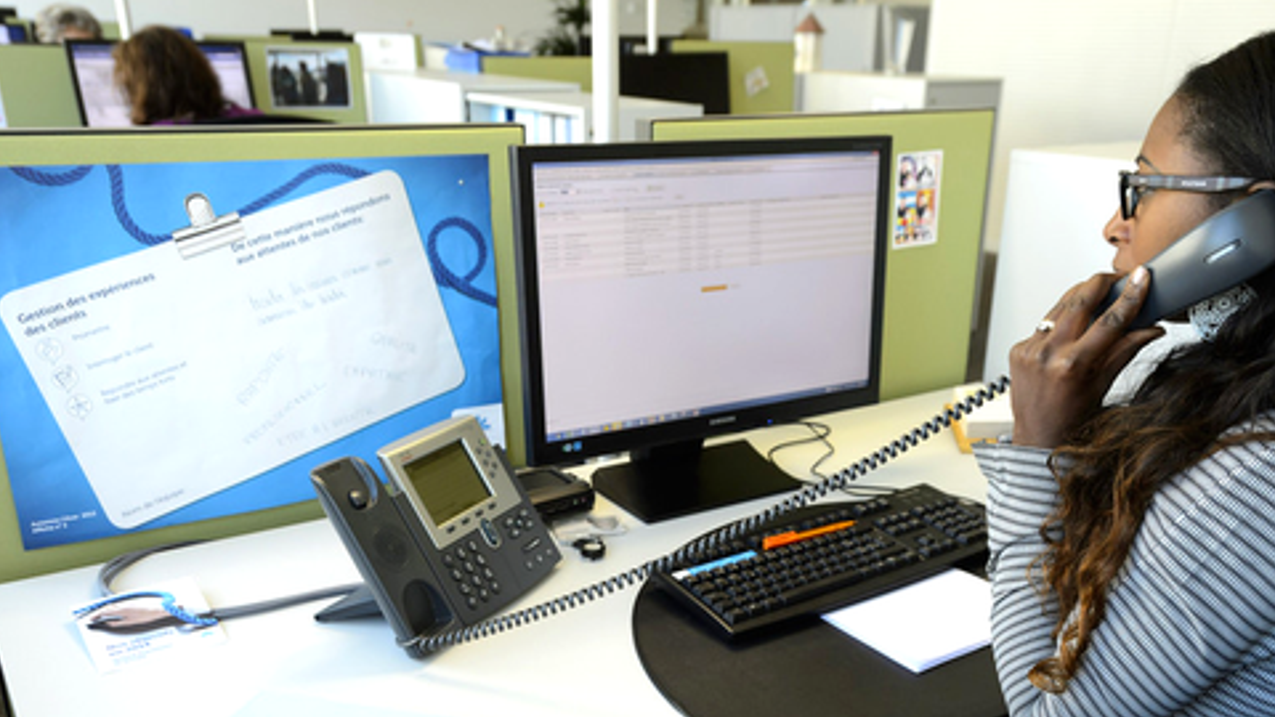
Measured across, the second computer monitor at pixel [697, 304] comes to 0.5 m.
Measured point to point, the second computer monitor at pixel [697, 304] and the black keyboard at pixel [830, 558] are 0.4 m apart.
